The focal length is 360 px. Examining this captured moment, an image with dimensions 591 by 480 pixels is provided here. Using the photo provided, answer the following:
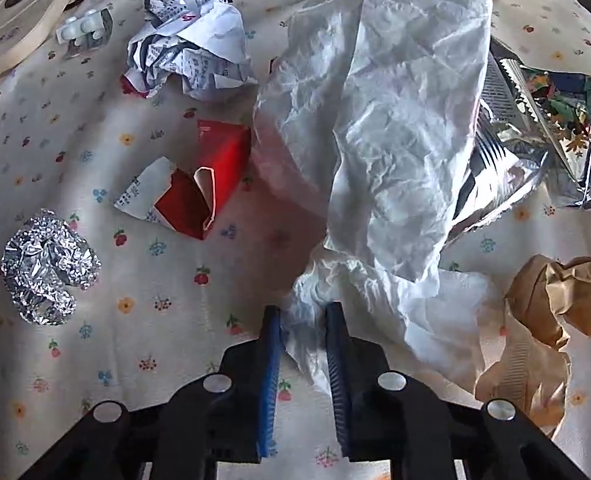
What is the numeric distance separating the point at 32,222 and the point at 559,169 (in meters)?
0.21

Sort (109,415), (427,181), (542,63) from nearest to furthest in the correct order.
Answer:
(109,415)
(427,181)
(542,63)

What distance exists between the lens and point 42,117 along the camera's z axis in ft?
0.62

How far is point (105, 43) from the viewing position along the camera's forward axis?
207mm

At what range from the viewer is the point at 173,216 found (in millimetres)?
146

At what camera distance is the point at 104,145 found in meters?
0.17

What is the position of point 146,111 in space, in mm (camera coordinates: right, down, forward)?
(-81, -68, 176)

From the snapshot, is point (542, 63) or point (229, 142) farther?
point (542, 63)

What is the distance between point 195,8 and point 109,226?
0.11m

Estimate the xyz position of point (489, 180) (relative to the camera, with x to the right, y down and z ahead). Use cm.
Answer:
(6.2, -1.8, 10.3)

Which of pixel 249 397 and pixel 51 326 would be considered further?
pixel 51 326

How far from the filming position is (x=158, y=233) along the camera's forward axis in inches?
5.94

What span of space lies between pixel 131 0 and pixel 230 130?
0.20 meters

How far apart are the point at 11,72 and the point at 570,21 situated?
435mm

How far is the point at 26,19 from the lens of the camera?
209 mm

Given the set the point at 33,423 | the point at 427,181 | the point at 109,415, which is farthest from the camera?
the point at 33,423

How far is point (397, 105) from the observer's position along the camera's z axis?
9.9cm

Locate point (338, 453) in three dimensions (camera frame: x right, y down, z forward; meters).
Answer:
(0.015, 0.077, 0.114)

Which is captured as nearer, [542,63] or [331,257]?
[331,257]

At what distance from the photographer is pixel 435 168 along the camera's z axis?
0.09 metres

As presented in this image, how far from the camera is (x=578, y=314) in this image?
10.8 cm

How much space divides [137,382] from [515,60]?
22.1cm

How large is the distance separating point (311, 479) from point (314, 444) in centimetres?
1.4
